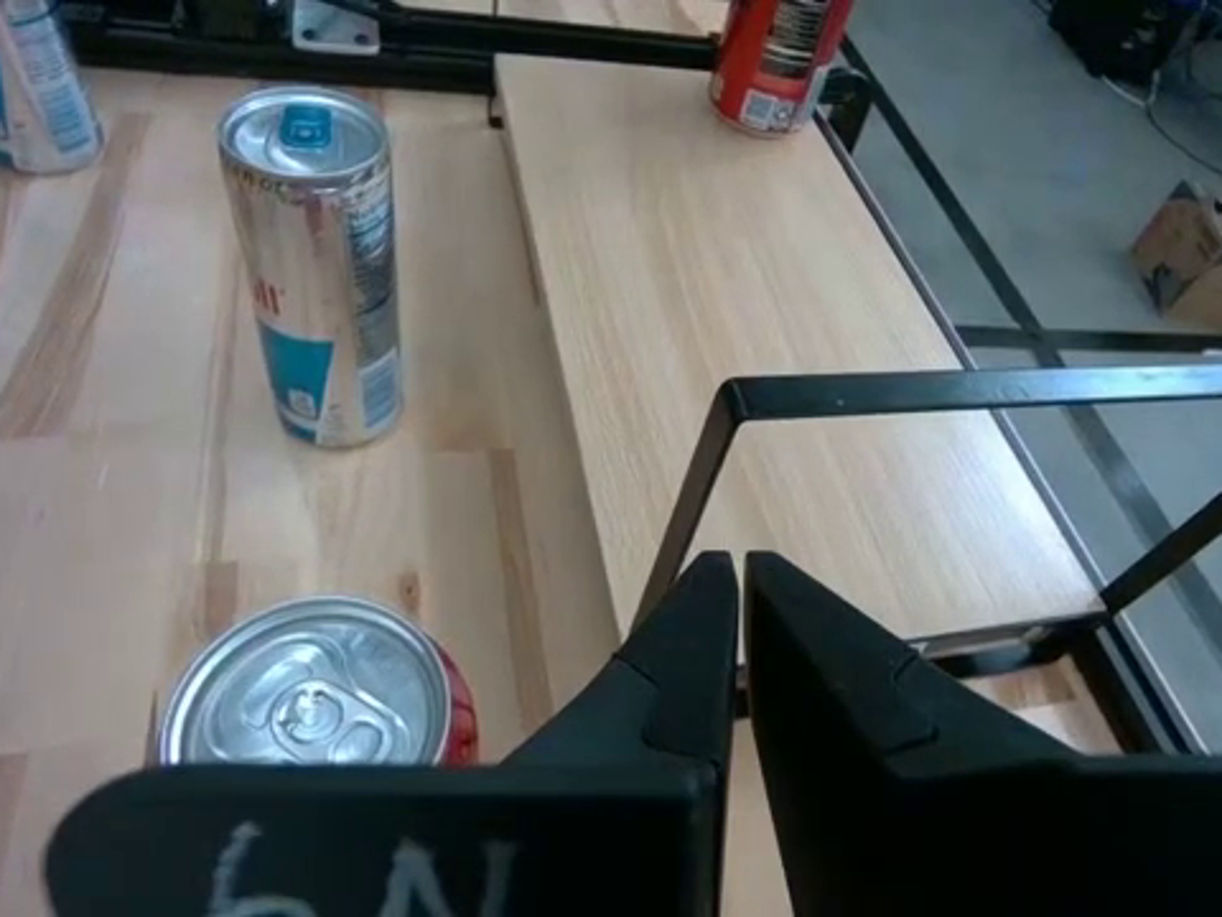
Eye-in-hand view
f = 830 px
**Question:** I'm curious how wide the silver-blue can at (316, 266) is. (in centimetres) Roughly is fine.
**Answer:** 5

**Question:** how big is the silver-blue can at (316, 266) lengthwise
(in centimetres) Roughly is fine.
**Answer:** 14

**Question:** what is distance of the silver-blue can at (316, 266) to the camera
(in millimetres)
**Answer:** 276

